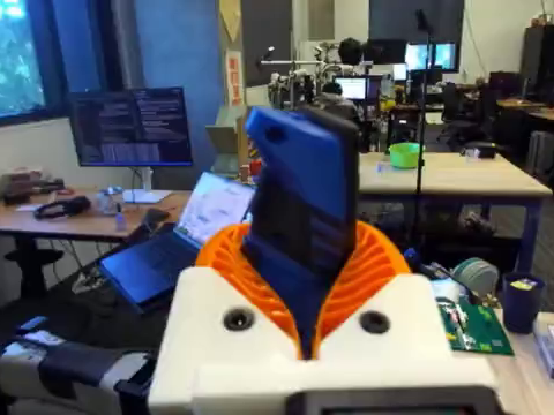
Looking at the point at (80, 306) and the point at (139, 53), what sits nearer the lens is the point at (80, 306).
The camera depth at the point at (50, 145) is 2.65 meters.
The distance from the camera to the point at (53, 398) is 0.49 meters.
The camera depth at the point at (456, 240) is 2.39 meters.
The depth of the point at (96, 314) is 2.47 meters.
The point at (367, 179) lies at roughly 2.34 meters from the camera.
The Euclidean distance from the point at (139, 53) to the point at (53, 398) measures 2.86 meters.
